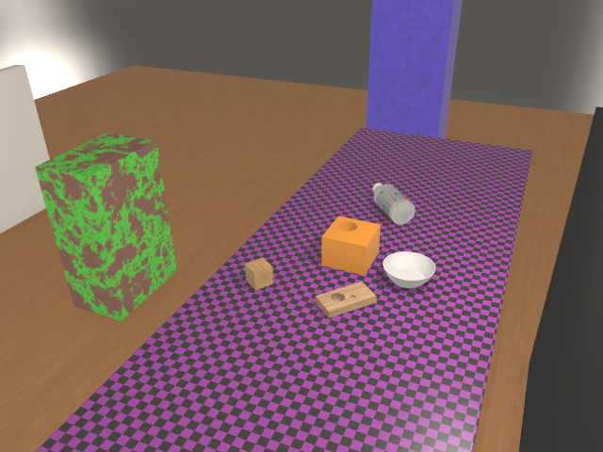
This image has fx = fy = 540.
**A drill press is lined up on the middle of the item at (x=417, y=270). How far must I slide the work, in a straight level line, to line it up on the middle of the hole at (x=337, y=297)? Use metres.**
0.185

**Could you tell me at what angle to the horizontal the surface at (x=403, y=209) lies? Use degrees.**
90

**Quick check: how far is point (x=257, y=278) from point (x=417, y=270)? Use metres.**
0.368

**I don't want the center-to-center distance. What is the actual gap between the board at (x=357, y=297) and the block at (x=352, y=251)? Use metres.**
0.048

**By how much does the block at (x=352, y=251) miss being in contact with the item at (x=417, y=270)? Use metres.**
0.036

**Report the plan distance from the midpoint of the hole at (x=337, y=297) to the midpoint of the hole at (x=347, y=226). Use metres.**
0.196

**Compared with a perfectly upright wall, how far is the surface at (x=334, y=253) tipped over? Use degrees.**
0

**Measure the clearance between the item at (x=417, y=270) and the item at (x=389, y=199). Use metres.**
0.181

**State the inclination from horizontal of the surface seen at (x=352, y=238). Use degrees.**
2

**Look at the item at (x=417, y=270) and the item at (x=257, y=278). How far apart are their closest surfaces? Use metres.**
0.246

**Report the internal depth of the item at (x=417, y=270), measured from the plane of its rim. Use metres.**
0.033

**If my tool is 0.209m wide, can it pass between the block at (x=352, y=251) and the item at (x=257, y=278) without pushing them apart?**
No.

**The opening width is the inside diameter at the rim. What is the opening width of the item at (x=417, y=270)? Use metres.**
0.112

